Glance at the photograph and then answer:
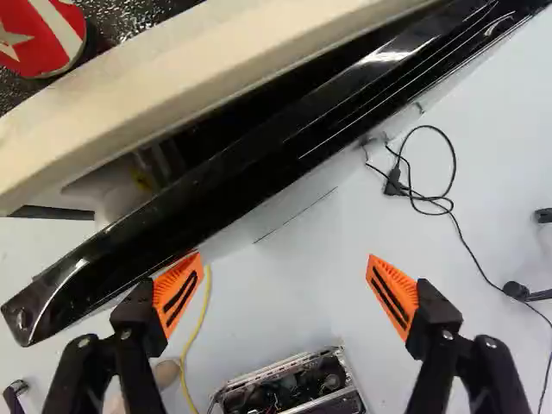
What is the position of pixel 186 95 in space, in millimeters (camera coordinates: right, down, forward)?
(-61, -76, 128)

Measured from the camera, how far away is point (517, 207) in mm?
915

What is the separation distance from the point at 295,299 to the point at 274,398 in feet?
1.17

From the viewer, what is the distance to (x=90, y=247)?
143 millimetres

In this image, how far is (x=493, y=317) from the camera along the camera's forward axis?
0.89 meters

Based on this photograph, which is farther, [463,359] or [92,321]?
[92,321]

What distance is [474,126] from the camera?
0.94 meters

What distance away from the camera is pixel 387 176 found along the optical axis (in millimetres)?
926

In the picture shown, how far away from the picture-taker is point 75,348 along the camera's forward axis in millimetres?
95

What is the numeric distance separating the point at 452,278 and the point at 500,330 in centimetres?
32.5

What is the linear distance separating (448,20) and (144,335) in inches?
11.12

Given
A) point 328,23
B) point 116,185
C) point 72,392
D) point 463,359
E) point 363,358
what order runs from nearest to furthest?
point 72,392, point 463,359, point 328,23, point 116,185, point 363,358

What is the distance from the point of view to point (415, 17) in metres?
0.15

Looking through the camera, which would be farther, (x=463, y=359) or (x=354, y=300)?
(x=354, y=300)

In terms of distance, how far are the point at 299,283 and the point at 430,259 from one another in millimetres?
591

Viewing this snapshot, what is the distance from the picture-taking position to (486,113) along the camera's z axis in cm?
93.8

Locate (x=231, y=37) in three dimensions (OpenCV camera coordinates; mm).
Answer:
(-33, -112, 127)

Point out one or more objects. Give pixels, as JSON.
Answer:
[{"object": "white star", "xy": [10, 38]}, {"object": "door", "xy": [259, 168]}]
